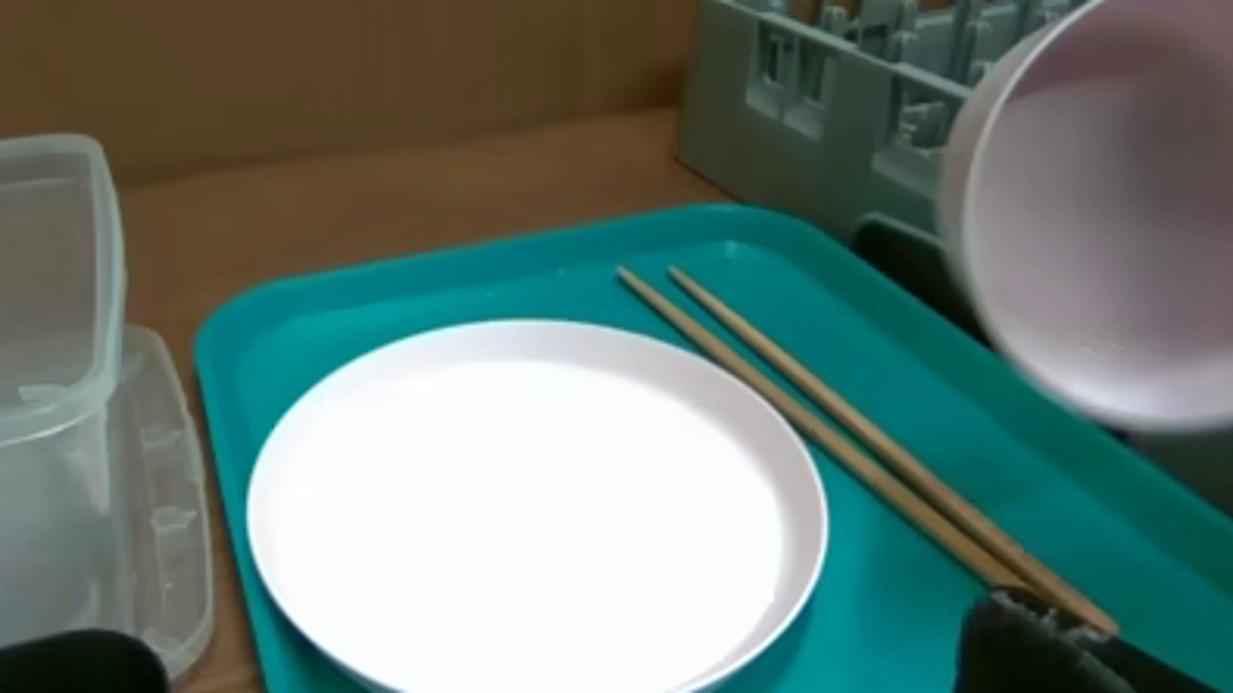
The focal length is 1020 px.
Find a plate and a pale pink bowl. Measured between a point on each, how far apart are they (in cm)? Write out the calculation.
Plate: at (541, 504), depth ≈ 34.9 cm
Pale pink bowl: at (1193, 238), depth ≈ 29.9 cm
Difference in the image plane ≈ 21.2 cm
Depth difference = 34.9 - 29.9 = 5.0 cm
Distance = √(difference in the image plane² + depth difference²) = √(21.2² + 5.0²) = 21.8 cm
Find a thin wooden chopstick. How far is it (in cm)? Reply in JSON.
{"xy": [928, 485], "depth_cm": 35.4}
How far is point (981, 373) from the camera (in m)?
0.41
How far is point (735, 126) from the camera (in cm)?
56.4
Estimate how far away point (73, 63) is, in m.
0.56
